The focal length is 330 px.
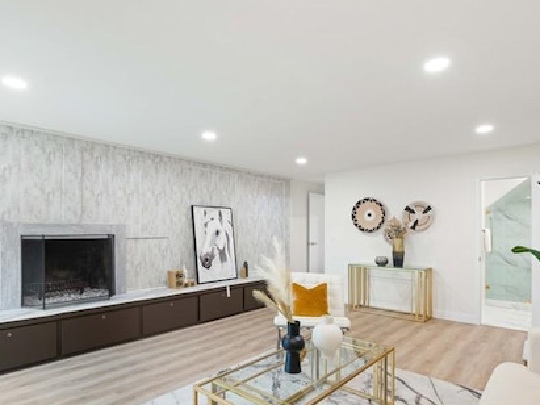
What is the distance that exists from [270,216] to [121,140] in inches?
125

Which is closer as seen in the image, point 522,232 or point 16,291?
point 16,291

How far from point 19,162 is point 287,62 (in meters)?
3.03

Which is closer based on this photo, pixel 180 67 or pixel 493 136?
pixel 180 67

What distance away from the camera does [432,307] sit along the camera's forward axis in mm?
4828

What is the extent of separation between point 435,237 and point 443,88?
2.95 m

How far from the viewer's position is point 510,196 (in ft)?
20.6

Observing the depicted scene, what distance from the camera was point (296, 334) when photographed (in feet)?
6.79

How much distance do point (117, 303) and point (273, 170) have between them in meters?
3.32

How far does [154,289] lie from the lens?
14.5ft

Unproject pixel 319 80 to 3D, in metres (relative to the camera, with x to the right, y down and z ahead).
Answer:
(0.36, -0.86, 2.50)

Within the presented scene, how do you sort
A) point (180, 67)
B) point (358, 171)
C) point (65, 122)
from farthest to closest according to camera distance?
point (358, 171) → point (65, 122) → point (180, 67)

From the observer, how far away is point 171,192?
4.84 meters

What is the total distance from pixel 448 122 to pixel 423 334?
2.47m

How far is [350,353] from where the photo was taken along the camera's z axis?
2.28m

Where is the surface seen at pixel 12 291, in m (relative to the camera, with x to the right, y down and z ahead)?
(-2.58, 0.90, 3.28)

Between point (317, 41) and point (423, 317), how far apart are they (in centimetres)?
407

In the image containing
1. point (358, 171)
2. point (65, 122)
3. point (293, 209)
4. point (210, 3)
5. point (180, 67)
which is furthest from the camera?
point (293, 209)

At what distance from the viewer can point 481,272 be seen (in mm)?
4567

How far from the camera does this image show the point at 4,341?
2.85 m

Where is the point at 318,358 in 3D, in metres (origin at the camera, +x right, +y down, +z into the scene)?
(0.32, 1.05, 2.14)

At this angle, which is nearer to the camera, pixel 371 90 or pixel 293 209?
pixel 371 90

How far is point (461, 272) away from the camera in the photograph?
4.67 meters
